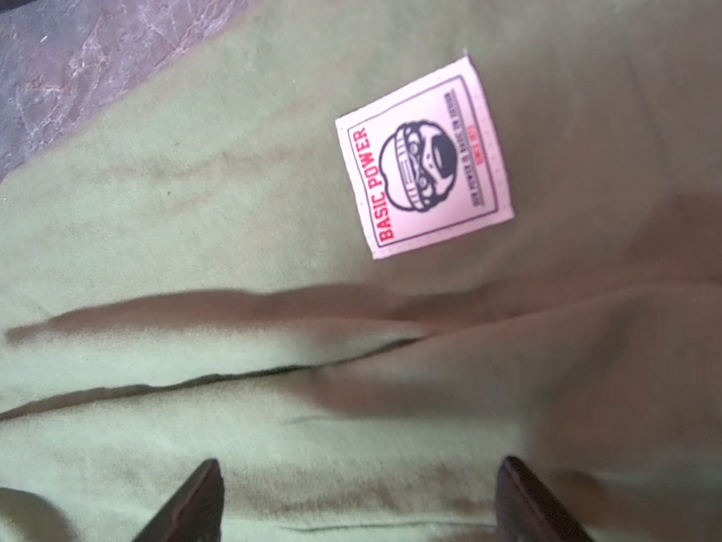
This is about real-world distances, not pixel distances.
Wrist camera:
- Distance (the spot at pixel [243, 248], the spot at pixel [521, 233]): 4in
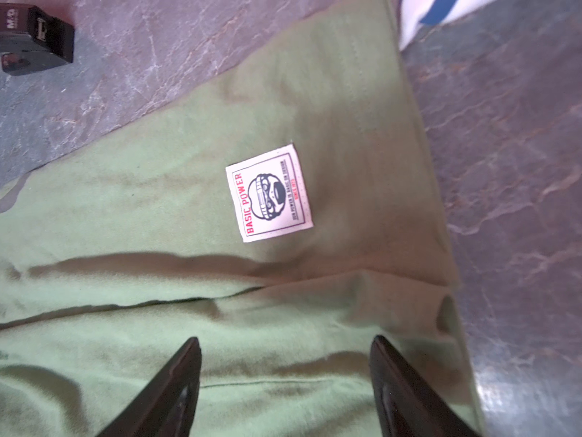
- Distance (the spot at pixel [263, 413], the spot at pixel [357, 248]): 4in
